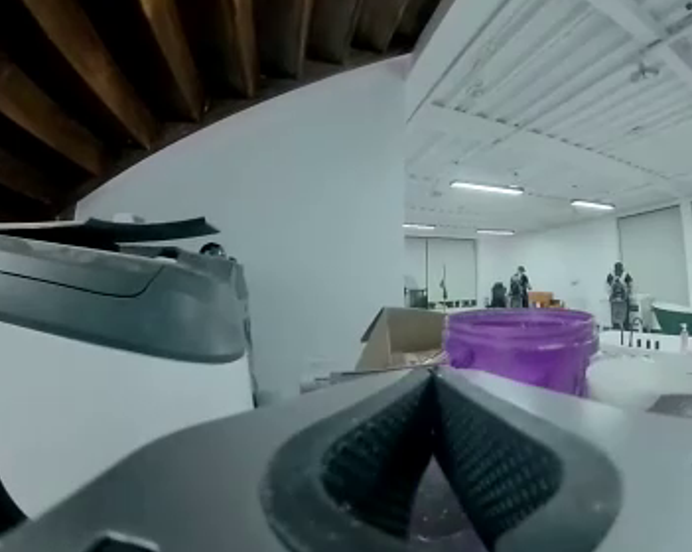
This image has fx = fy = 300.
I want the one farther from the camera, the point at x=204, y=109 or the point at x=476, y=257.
The point at x=476, y=257
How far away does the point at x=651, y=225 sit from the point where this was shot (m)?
3.24 metres
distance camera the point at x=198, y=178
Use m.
1.37 metres
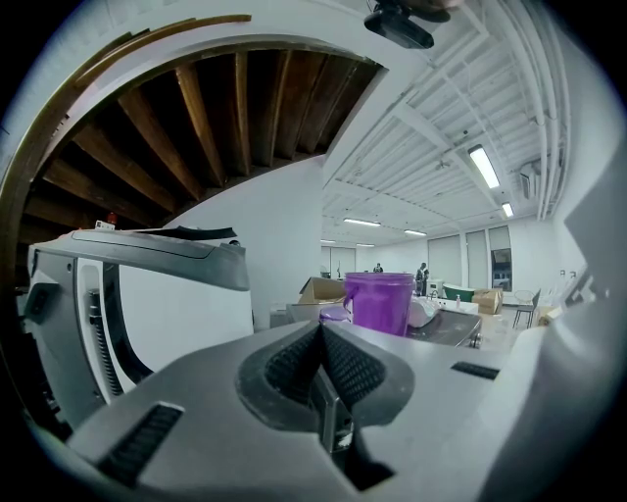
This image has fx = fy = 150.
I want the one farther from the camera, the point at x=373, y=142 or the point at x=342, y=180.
The point at x=342, y=180
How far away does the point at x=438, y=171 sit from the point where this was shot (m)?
1.83 metres
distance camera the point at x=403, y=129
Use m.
1.30 metres
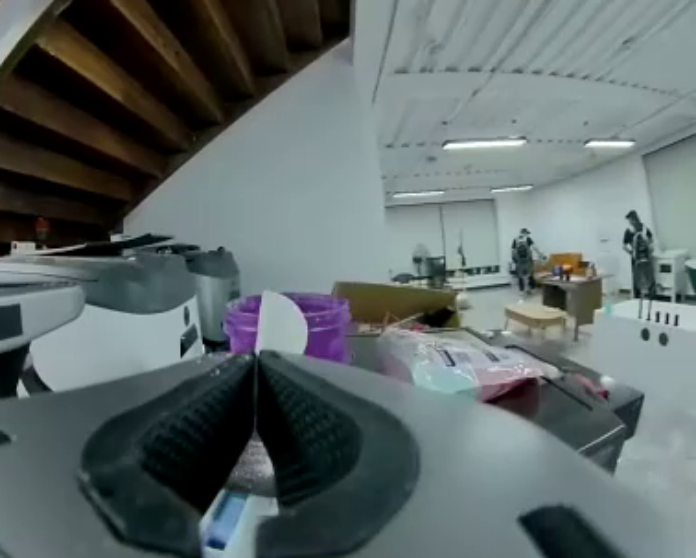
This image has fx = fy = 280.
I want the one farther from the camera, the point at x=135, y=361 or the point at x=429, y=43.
The point at x=429, y=43
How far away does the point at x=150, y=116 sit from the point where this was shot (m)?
0.95 metres
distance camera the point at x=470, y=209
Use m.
4.96 metres
